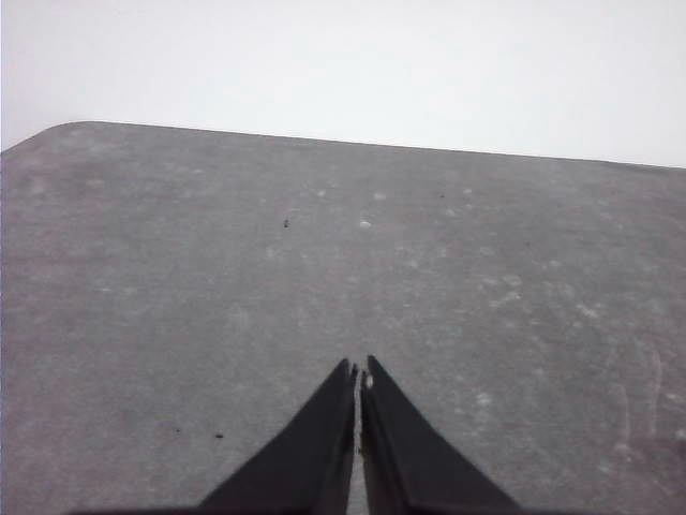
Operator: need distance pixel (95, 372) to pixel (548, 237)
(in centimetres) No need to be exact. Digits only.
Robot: 41
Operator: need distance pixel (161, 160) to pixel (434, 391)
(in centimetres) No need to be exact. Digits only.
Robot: 46
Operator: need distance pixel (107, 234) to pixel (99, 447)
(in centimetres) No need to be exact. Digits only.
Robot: 23
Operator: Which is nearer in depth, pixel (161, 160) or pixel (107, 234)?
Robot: pixel (107, 234)
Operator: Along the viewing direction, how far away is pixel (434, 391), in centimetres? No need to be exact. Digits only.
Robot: 30
